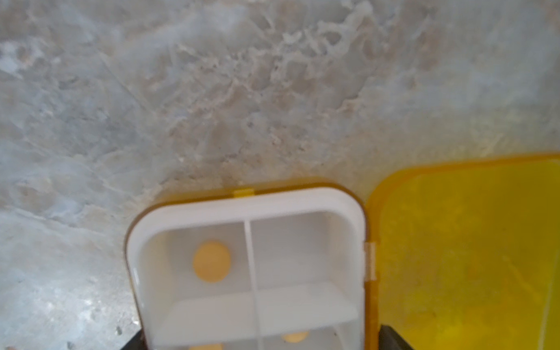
point (198,78) observed depth - 8.0 centimetres
point (198,181) observed depth - 8.6 centimetres
point (49,266) observed depth - 8.4 centimetres
point (94,4) observed depth - 7.3 centimetres
